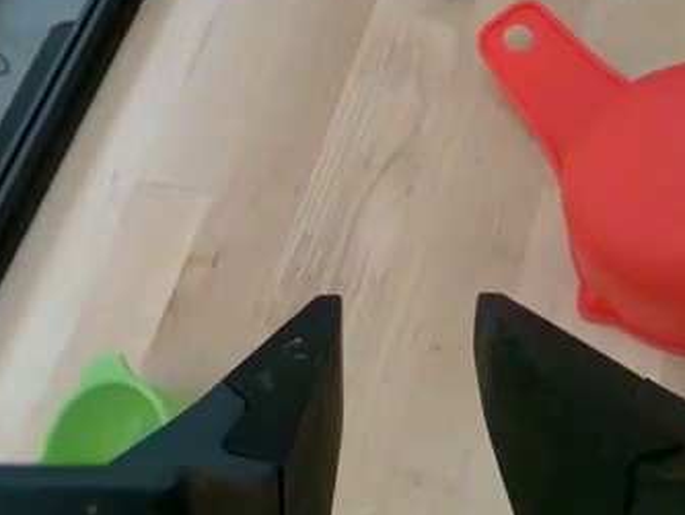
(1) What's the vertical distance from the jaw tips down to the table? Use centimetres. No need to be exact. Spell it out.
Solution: ten centimetres
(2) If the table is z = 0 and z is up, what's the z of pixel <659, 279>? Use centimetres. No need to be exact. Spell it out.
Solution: four centimetres
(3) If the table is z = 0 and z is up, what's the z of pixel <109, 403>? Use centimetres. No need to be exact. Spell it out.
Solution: three centimetres
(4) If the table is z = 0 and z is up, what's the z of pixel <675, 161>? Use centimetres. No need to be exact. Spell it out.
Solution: five centimetres
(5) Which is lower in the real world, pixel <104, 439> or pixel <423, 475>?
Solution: pixel <423, 475>
